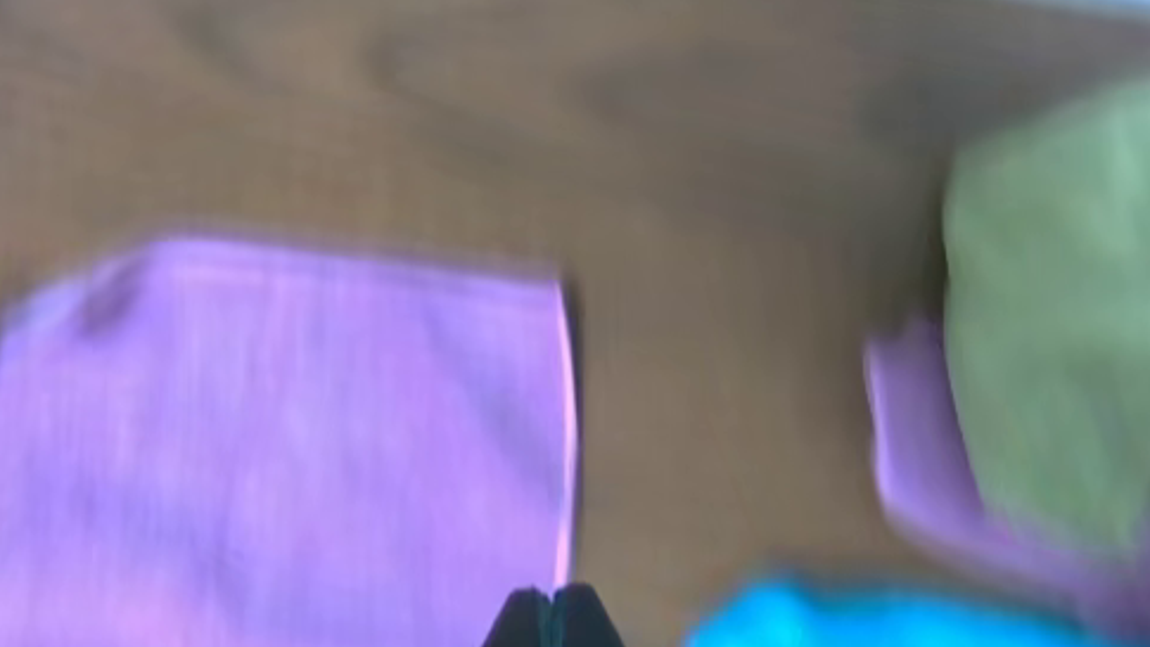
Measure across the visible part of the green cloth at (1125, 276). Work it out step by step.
Physical size ≈ 18.8 cm
Endpoints: (1122, 85), (1131, 547)
Size in the image = sqrt((1131 - 1122)^2 + (547 - 85)^2) = 462 px
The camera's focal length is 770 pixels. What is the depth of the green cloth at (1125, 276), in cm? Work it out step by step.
Depth = focal length * physical size / size in the image = 770 * 18.8 / 462 = 31.3 cm
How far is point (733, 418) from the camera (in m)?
0.338
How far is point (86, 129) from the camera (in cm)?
35.8
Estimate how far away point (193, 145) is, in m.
0.357
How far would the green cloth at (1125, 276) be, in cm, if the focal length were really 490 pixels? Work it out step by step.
Depth = focal length * physical size / size in the image = 490 * 18.8 / 462 = 19.9 cm
